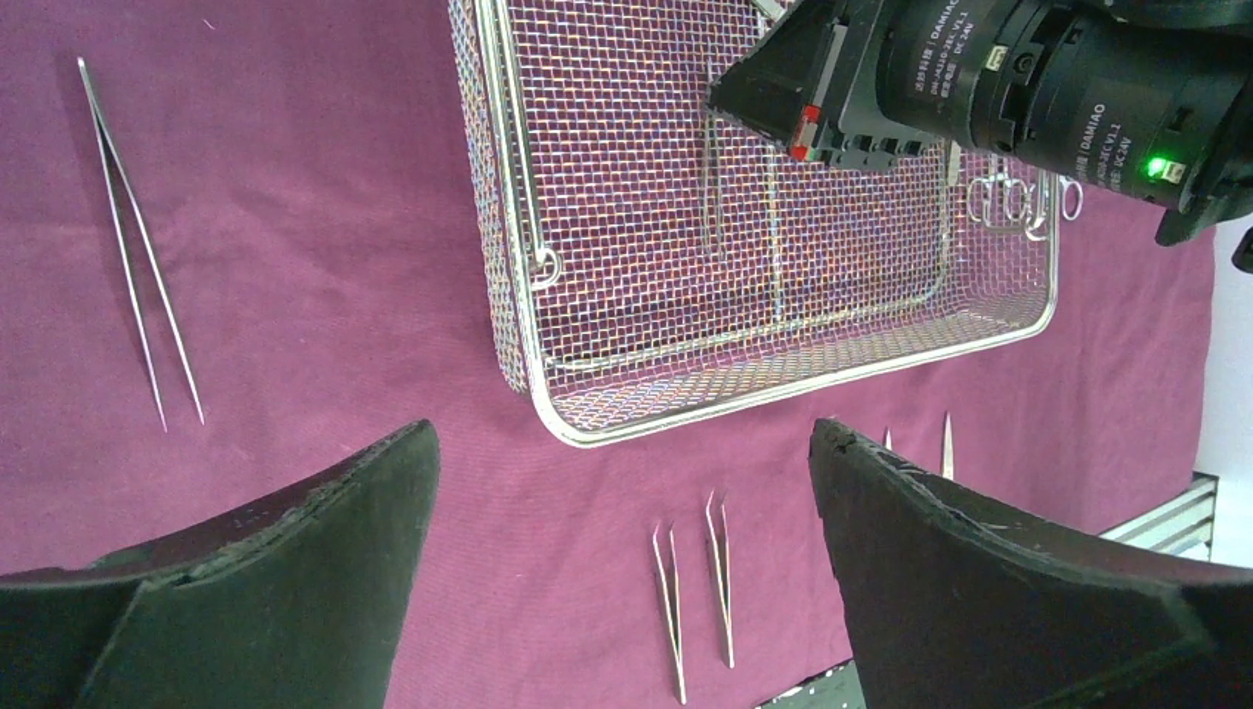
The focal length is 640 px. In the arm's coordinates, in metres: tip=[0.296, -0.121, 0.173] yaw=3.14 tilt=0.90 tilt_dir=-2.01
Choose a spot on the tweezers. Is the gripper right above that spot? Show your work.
Tweezers: at (111, 161)
Going straight down, the gripper lands at: (462, 368)
Offset right in the picture ≈ -0.123 m
Offset up in the picture ≈ 0.082 m
Picture right, in the arm's axes = (cos(yaw), sin(yaw)) = (cos(3.14), sin(3.14)) = (-1.000, 0.002)
Picture up, in the arm's axes = (-sin(yaw), cos(yaw)) = (-0.002, -1.000)
Move = offset right * picture right + offset up * picture up = -0.123 * (-1.000, 0.002) + 0.082 * (-0.002, -1.000) = (0.123, -0.082) m
Goal = tip + move = (0.296, -0.121) + (0.123, -0.082) = (0.419, -0.203) m
Distance to move = sqrt(0.123^2 + (-0.082)^2) = 0.148 m
Lined up (within 0.02 m)? 0.148 >= 0.02, so no
